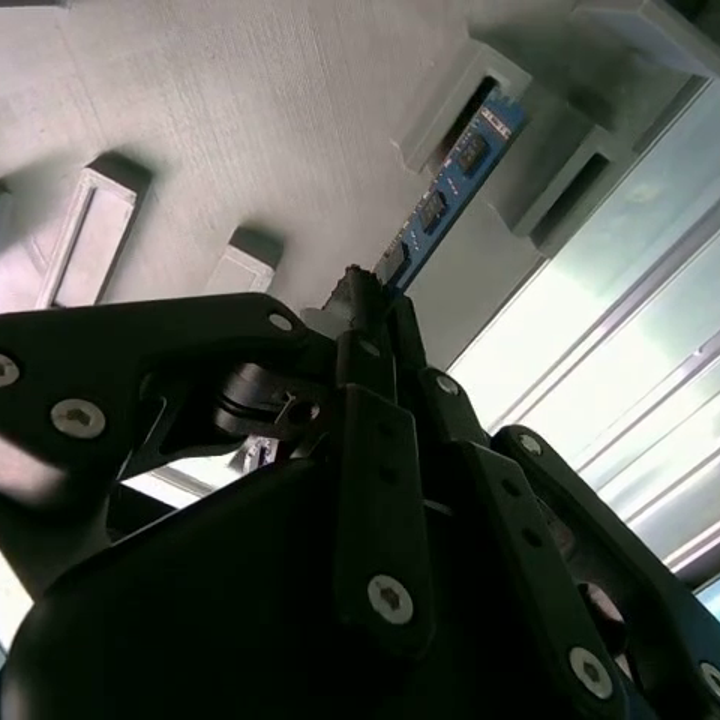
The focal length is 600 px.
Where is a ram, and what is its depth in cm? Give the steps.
Pixel: (449, 183)
Edges: (392, 285), (511, 100)
Size in the image = sqrt((511 - 392)^2 + (285 - 100)^2) = 220 px
True size ≈ 5.3 cm
Distance = focal length * true size / size in the image = 600 * 5.3 / 220 = 14.5 cm
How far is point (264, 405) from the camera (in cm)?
11.4
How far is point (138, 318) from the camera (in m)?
0.097
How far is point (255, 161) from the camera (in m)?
0.182
